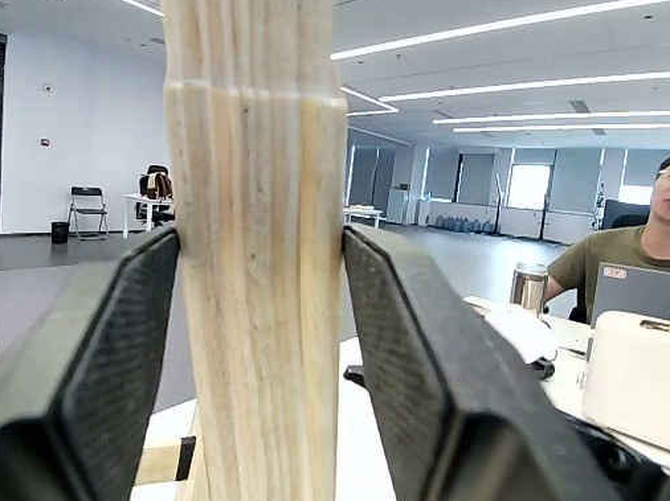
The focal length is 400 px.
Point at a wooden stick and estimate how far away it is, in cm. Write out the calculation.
Location: (256, 106)
Opposite edges: (178, 223), (341, 218)
Apparent size = sqrt((341 - 178)^2 + (223 - 218)^2) = 163 px
Real size: about 3.9 cm
Depth = focal length * real size / apparent size = 400 * 3.9 / 163 = 9.6 cm
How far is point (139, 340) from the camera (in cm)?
7.3
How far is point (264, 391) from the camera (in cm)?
10.4
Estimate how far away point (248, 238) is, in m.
0.094
